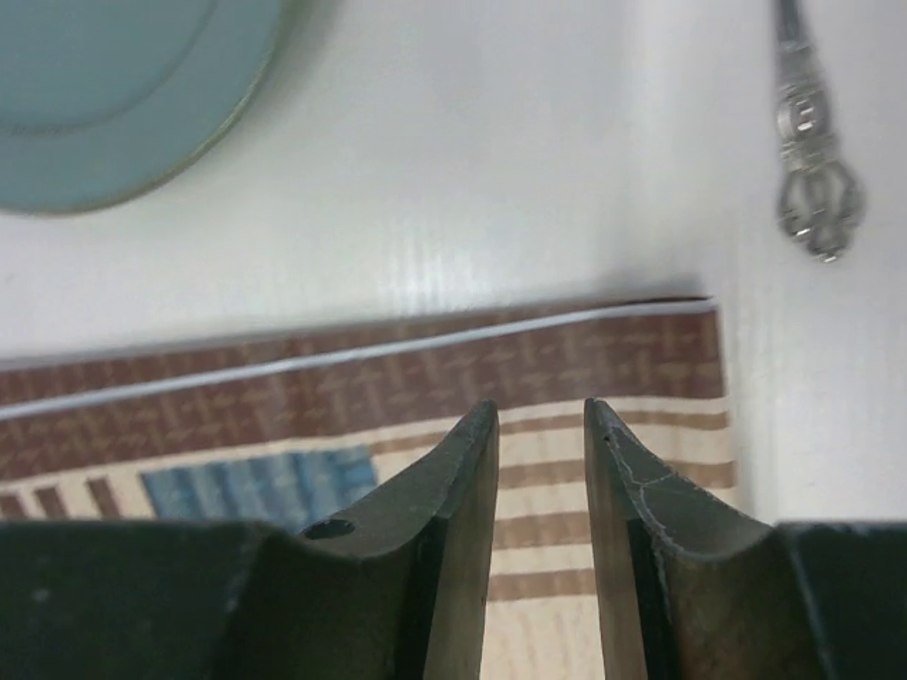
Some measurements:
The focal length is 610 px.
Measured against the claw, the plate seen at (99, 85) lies left.
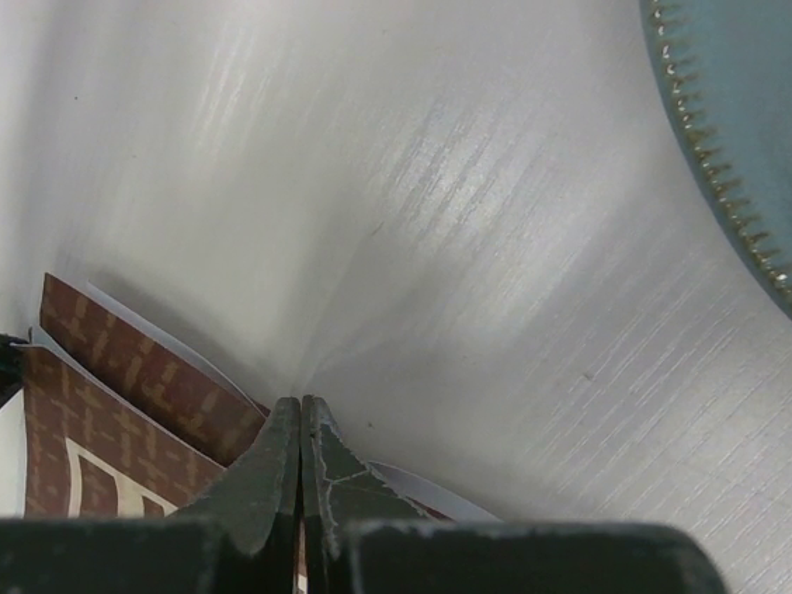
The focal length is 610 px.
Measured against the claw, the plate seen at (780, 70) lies right.
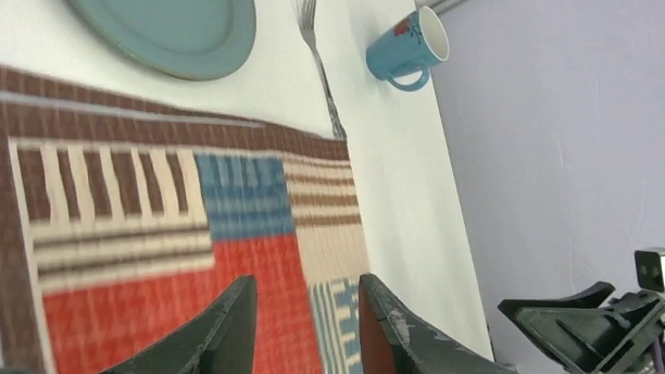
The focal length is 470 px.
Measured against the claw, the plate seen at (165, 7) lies left.
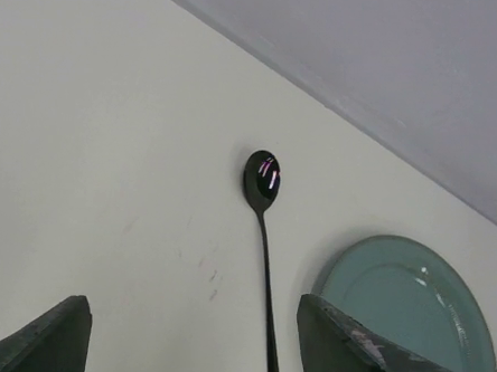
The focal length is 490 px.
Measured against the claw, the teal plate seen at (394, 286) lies right.
